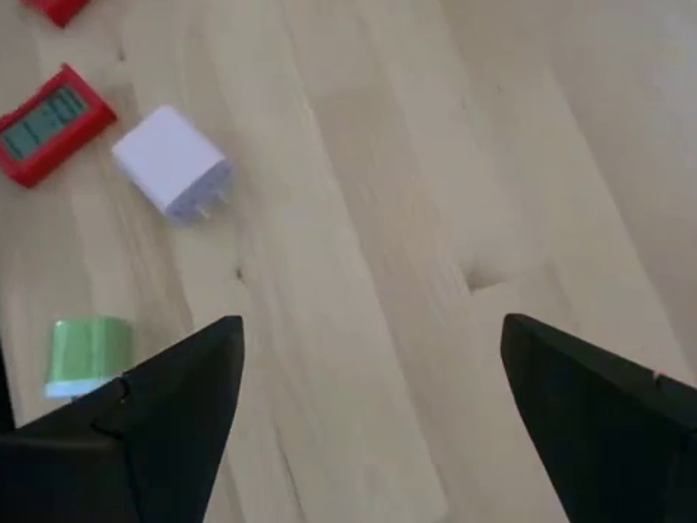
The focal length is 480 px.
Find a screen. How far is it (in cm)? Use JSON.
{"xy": [46, 126], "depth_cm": 25.3}
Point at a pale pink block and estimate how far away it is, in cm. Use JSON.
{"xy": [172, 161], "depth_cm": 23.4}
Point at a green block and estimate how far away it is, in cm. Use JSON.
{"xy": [90, 355], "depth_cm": 21.4}
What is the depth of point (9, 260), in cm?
25.0
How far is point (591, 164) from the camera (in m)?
0.265
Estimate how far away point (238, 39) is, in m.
0.279
